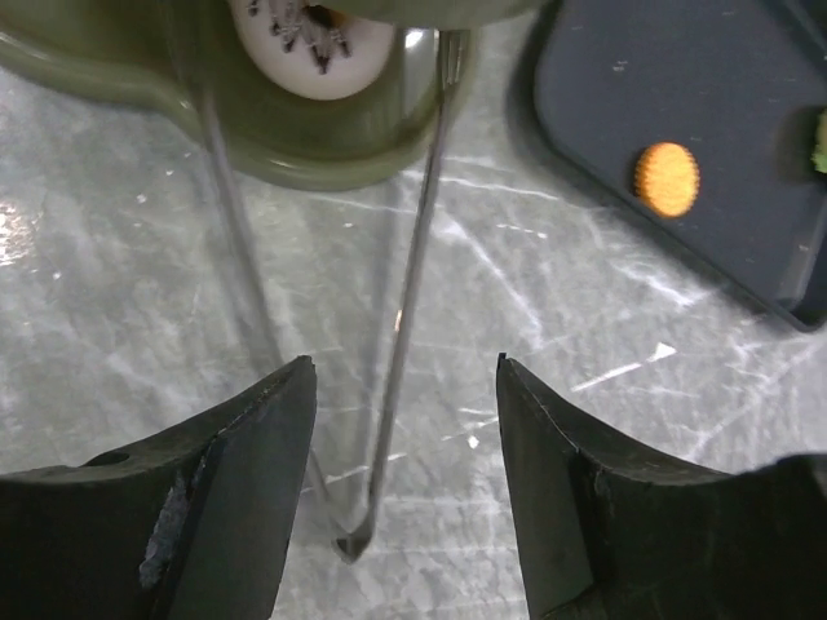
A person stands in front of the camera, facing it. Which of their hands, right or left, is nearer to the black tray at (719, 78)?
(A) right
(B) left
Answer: B
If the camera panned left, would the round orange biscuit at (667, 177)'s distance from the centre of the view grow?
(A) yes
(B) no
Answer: A
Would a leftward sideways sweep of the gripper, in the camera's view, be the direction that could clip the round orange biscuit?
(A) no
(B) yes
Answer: A
